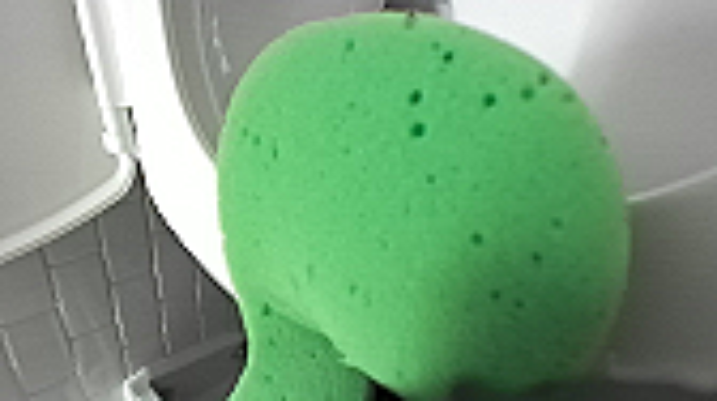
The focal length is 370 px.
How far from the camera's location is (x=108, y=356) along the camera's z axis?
0.757m

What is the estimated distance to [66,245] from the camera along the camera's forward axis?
0.621 m

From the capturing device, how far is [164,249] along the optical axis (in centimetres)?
75.6

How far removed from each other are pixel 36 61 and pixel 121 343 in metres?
0.620

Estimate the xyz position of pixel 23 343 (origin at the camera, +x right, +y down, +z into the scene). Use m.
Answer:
(-0.553, 0.238, 0.629)

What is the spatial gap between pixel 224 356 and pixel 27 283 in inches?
17.94

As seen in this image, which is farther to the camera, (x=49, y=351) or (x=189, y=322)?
(x=189, y=322)

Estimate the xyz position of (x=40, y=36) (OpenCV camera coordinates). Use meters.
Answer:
(-0.289, -0.157, 0.346)

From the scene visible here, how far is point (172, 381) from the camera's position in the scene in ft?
2.778

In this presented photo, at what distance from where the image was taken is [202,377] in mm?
899

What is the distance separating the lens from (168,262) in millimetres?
775

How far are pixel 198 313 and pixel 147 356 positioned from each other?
13.4 centimetres

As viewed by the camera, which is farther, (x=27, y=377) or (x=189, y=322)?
(x=189, y=322)

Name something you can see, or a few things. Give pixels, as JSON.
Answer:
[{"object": "sponge", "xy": [428, 202]}]

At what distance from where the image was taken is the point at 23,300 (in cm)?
60.6

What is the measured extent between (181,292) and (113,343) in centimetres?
15.7

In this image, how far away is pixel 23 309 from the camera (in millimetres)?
610
